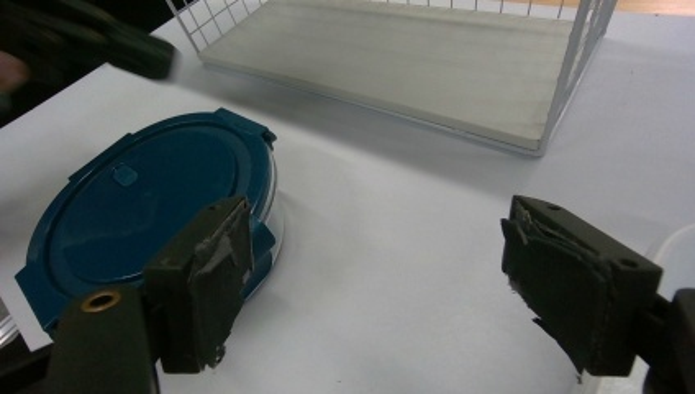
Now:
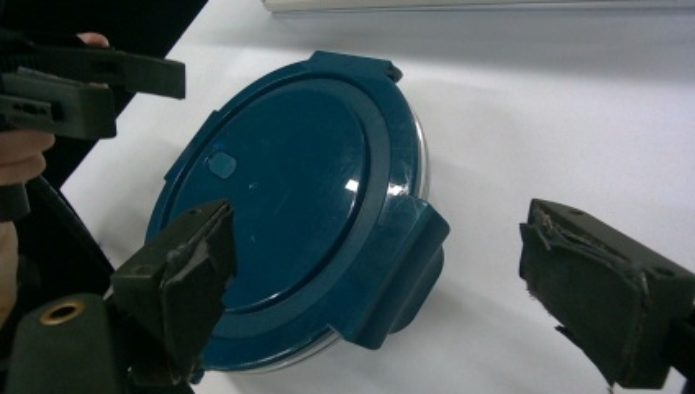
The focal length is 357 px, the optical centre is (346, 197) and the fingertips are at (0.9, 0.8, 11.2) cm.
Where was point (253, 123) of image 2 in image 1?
[159, 149]
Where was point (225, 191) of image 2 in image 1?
[122, 195]
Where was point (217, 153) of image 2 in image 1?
[123, 166]
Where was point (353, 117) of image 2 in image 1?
[232, 159]
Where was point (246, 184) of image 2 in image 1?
[142, 193]
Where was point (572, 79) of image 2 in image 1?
[395, 165]
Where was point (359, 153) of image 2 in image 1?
[229, 184]
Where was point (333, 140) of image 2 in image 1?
[214, 172]
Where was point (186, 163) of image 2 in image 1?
[92, 169]
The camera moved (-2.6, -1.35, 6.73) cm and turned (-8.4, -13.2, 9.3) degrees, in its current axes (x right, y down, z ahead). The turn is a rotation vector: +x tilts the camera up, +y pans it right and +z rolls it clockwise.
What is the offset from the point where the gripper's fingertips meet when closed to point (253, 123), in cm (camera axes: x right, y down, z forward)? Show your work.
In image 1: (159, 149)
Lens distortion: small, but the parallax is too slight for a reliable depth
Estimated depth ~ 17.9 cm
Right of the camera = (x - centre x) * depth / focal length = (253 - 346) * 17.9 / 357 = -4.7 cm
Down from the camera = (y - centre y) * depth / focal length = (123 - 197) * 17.9 / 357 = -3.7 cm
From the fingertips = (right, down, depth) - fingertips = (-4.7, -3.7, 17.9) - (0.9, 0.8, 11.2) = (-5.6, -4.5, 6.7) cm
Between the fingers? no
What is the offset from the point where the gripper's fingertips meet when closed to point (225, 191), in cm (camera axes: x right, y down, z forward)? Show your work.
In image 1: (122, 195)
Lens distortion: small
With the camera's turn undone = (122, 195) rotated by (8.4, 13.2, -9.3) degrees = (221, 172)
Disparity in y = 172 - 191 = -19 px
Pixels from centre = 172 - 197 = -25 px
Depth = (focal length * move down - pixels from centre * move ahead) / disparity = (357 * (-1.35) - (-25) * 6.73) / (-19) = (-481.95 - (-168.25)) / (-19) = -313.7 / (-19) = 16.5 cm
Right of the camera = (x - centre x) * depth / focal length = (225 - 346) * 16.5 / 357 = -5.6 cm
Down from the camera = (y - centre y) * depth / focal length = (191 - 197) * 16.5 / 357 = -0.3 cm
From the fingertips = (right, down, depth) - fingertips = (-5.6, -0.3, 16.5) - (0.9, 0.8, 11.2) = (-6.5, -1.1, 5.3) cm
Between the fingers? no
